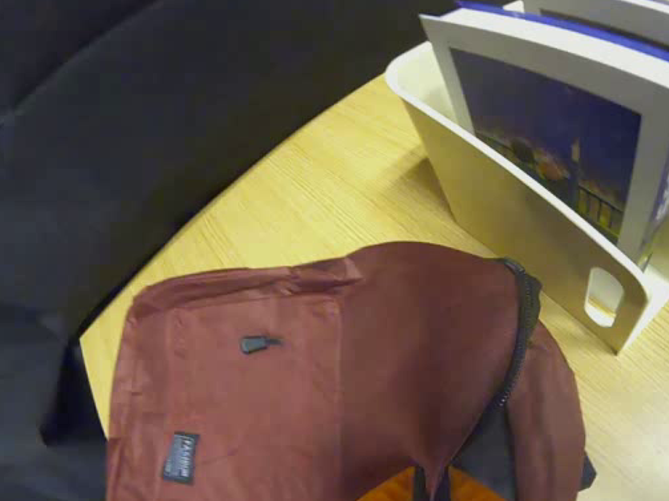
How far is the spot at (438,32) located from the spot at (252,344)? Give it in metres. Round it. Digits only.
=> 0.30
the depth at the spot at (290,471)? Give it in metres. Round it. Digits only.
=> 0.29
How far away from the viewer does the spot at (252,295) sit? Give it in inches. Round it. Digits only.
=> 15
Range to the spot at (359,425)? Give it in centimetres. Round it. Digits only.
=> 29
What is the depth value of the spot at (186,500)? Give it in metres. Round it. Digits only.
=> 0.29
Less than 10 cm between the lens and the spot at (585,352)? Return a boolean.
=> False
